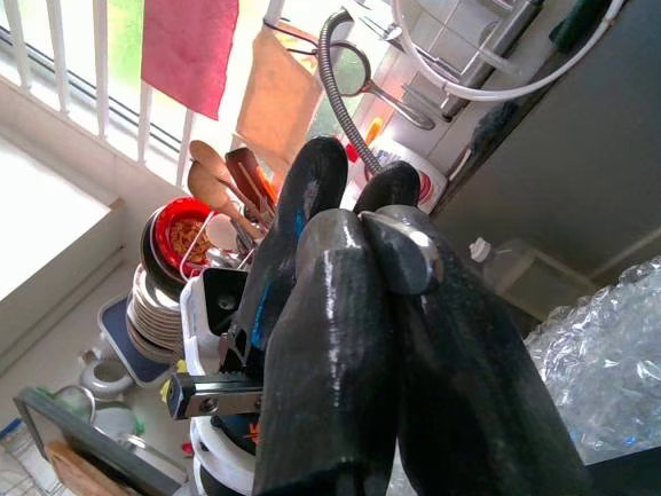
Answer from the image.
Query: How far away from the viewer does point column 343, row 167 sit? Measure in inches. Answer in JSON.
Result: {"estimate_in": 5.8}
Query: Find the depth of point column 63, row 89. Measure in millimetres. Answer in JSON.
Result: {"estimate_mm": 956}
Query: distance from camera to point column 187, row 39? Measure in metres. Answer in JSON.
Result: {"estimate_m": 0.718}
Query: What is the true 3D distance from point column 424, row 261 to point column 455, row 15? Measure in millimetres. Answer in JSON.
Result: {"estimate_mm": 566}
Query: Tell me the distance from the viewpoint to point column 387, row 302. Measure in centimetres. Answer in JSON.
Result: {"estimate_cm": 6.7}
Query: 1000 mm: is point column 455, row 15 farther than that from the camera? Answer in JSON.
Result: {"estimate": false}
